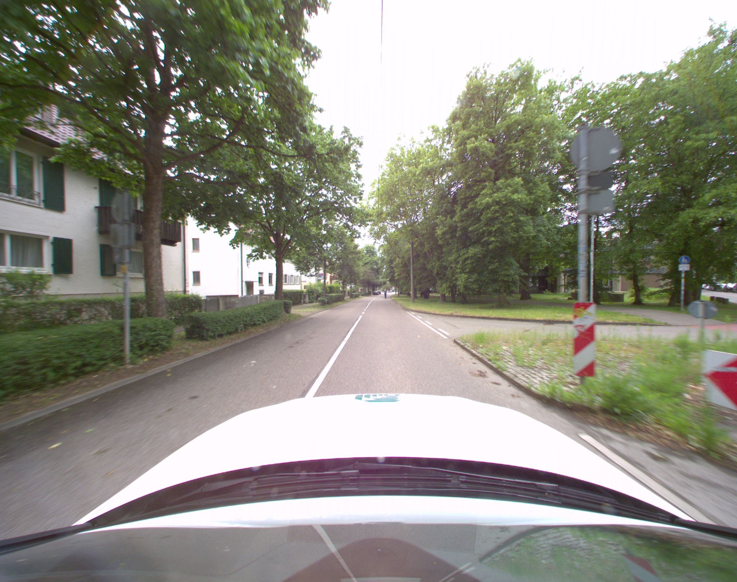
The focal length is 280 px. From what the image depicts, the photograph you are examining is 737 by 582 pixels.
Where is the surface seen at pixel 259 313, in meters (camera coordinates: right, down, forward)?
(-4.55, 0.96, 10.99)

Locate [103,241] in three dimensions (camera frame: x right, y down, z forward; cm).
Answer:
(-1188, -208, 1215)

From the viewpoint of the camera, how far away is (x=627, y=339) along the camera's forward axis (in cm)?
678

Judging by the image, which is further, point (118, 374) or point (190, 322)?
point (190, 322)

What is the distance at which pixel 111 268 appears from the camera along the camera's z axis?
12.3m

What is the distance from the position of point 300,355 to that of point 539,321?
11.1 m

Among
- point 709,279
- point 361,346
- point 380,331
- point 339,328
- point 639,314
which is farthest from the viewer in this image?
point 709,279

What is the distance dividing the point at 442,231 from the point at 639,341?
14.5 meters

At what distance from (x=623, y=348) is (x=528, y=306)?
555 inches

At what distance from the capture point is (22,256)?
31.7 ft

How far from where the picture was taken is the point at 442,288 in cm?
2643

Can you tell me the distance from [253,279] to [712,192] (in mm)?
30203

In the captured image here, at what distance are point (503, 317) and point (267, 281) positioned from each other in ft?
77.1

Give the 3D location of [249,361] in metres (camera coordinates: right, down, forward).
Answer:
(-2.81, 1.60, 6.22)

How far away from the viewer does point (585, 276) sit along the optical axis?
68.3 feet

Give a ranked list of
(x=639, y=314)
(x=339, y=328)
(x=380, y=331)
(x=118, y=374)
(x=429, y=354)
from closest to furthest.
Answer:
1. (x=118, y=374)
2. (x=429, y=354)
3. (x=380, y=331)
4. (x=339, y=328)
5. (x=639, y=314)

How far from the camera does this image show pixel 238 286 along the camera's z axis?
76.5ft

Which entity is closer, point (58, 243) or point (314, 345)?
point (314, 345)

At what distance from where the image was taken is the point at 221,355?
6835 mm

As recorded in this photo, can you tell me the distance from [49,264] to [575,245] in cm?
3194

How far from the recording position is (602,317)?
1206cm

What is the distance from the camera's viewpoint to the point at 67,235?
10.7 meters

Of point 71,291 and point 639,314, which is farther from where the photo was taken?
point 639,314
